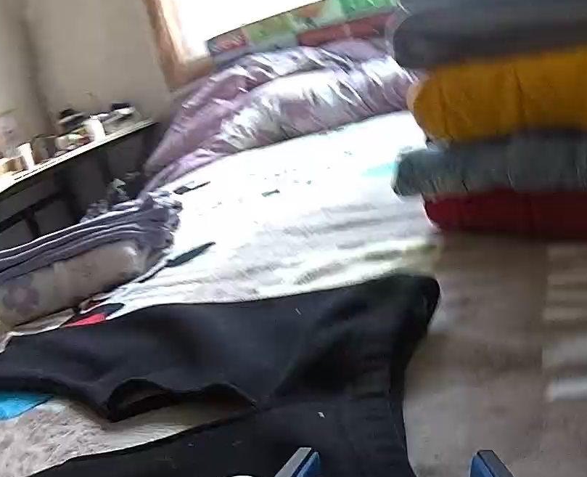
> How much extra depth does the spot at <366, 10> have over the spot at <548, 220>?
136.2 cm.
> Give the depth of the spot at <416, 408> relative to the camera.
22.6 cm.
> So how far away from us is the spot at <6, 286> in this picture?
60.6 cm.
> The spot at <548, 220> is how far from the spot at <6, 286>?
59.8 cm.
> i need the depth for the spot at <293, 144>
139.3 cm.
